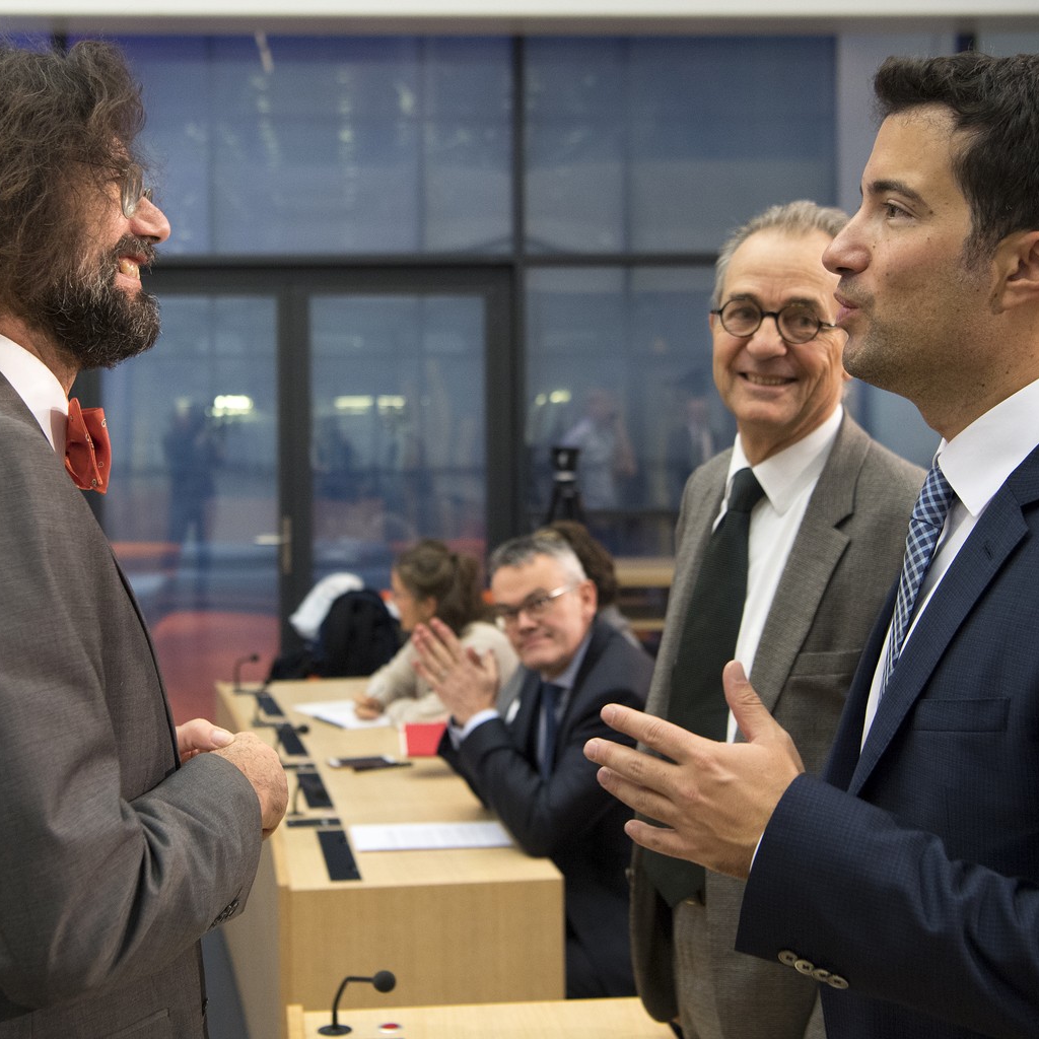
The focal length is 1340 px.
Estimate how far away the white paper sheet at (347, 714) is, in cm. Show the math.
Edge pixels: (294, 707), (390, 724)
Physical span across the line of sight ≈ 35.4 cm
Span in pixels = sqrt((390 - 294)^2 + (724 - 707)^2) = 97 px
Depth = focal length * physical span / span in pixels = 1340 * 35.4 / 97 = 489.0 cm
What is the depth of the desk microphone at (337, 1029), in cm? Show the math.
Edge pixels: (320, 1035), (385, 970)
Physical span across the line of sight ≈ 13.7 cm
Span in pixels = sqrt((385 - 320)^2 + (1035 - 970)^2) = 92 px
Depth = focal length * physical span / span in pixels = 1340 * 13.7 / 92 = 199.5 cm
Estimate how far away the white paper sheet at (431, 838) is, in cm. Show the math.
Edge pixels: (350, 838), (509, 834)
Physical span across the line of sight ≈ 36.5 cm
Span in pixels = sqrt((509 - 350)^2 + (838 - 834)^2) = 159 px
Depth = focal length * physical span / span in pixels = 1340 * 36.5 / 159 = 307.6 cm
